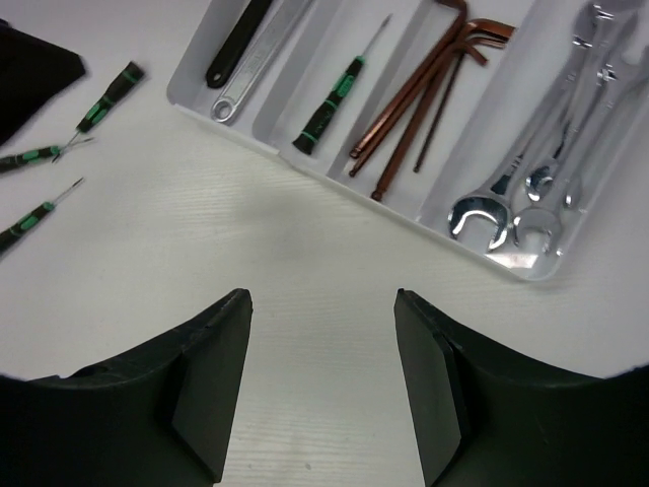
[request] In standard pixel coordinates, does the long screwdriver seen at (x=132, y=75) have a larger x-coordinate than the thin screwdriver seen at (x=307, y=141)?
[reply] no
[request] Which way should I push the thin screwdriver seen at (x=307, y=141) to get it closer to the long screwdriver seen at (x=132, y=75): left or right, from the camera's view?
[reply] left
